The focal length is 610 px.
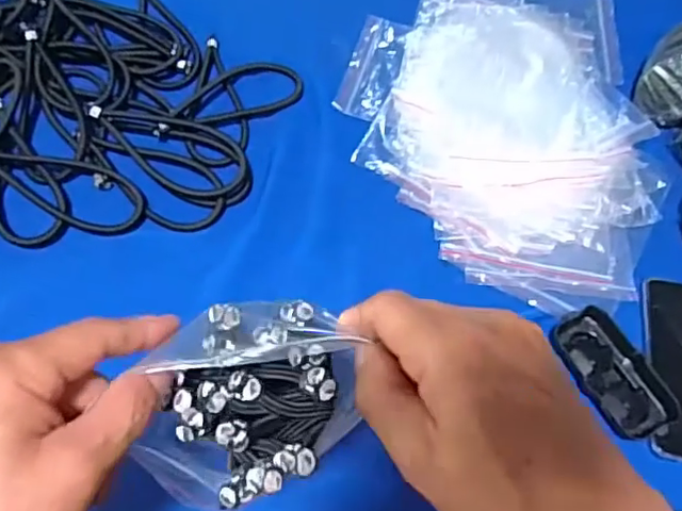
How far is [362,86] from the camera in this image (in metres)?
0.674

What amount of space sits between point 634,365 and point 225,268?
0.358 m

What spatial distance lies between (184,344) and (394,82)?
0.467 metres

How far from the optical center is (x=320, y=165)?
2.009ft

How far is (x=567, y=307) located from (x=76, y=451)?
0.437 m

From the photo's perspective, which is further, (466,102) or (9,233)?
(466,102)

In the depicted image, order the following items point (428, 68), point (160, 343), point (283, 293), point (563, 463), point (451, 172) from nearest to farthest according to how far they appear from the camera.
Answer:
point (563, 463), point (160, 343), point (283, 293), point (451, 172), point (428, 68)

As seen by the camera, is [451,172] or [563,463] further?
[451,172]

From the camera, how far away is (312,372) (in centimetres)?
28.1

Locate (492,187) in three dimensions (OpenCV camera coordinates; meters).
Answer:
(0.145, -0.065, 0.585)

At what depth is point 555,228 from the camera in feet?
1.898

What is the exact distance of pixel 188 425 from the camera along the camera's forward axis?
0.894 ft

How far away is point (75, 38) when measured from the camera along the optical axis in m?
0.684

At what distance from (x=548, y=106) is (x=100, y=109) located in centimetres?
45.8

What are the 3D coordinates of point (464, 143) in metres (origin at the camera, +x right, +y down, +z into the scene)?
(0.125, -0.114, 0.622)

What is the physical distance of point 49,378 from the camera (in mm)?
230

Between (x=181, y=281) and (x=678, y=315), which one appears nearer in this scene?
(x=181, y=281)

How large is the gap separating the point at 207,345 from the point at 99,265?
0.304 meters

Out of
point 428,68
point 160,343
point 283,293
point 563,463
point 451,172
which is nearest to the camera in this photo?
point 563,463

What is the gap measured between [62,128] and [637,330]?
0.584m

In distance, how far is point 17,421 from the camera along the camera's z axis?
21.9 centimetres

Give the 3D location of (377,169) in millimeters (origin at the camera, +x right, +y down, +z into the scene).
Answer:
(37, -86, 615)

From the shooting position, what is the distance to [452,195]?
0.591 meters
